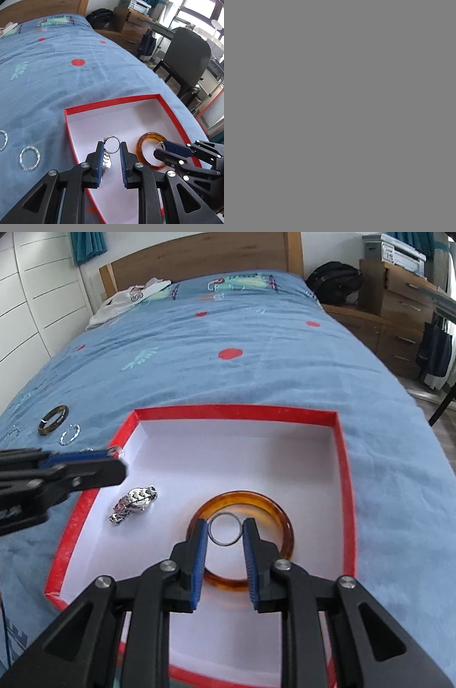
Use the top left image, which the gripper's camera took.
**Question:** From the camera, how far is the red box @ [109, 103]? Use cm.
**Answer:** 18.7

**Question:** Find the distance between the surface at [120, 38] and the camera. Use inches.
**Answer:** 50.0

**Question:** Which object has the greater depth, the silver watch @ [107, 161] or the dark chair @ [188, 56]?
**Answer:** dark chair

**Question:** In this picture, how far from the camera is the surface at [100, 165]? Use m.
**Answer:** 0.077

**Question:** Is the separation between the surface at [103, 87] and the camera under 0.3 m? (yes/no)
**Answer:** yes

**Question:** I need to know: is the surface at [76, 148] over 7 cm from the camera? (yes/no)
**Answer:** yes

